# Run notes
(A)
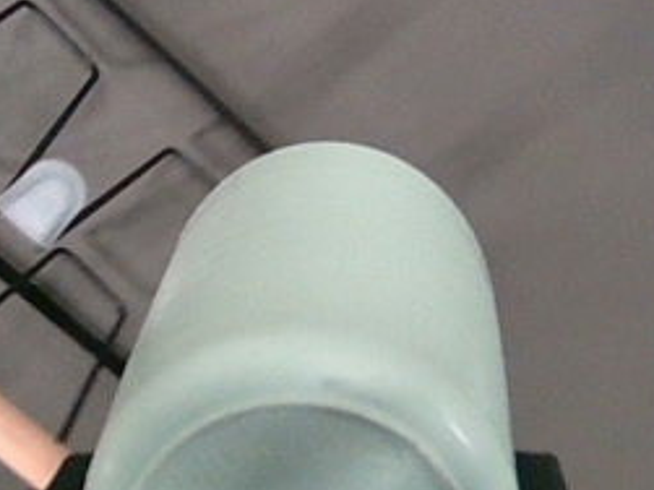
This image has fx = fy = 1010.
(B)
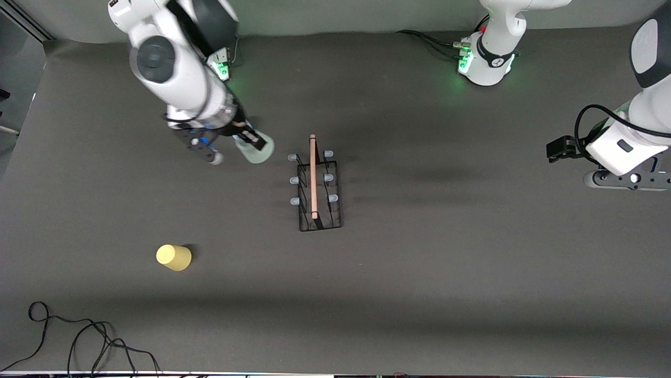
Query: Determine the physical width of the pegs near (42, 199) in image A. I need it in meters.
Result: 0.024
